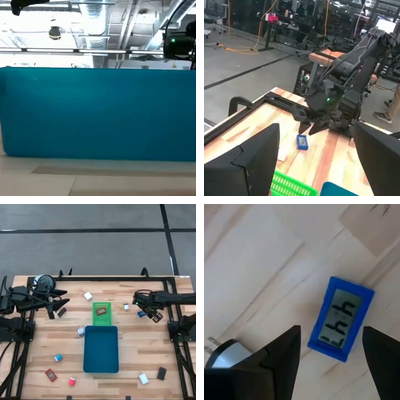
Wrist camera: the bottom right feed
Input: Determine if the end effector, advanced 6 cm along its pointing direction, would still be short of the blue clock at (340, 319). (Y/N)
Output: N.
